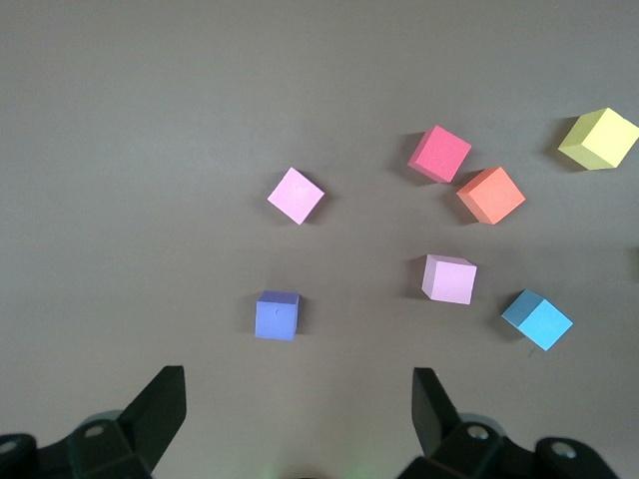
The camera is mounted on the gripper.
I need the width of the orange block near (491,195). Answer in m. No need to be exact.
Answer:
about 0.07 m
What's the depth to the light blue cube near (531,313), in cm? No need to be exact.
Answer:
about 58 cm
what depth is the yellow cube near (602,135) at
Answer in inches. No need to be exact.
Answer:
about 21 in
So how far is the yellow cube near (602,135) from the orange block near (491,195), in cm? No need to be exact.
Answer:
about 17 cm
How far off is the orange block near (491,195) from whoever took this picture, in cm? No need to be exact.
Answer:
about 56 cm
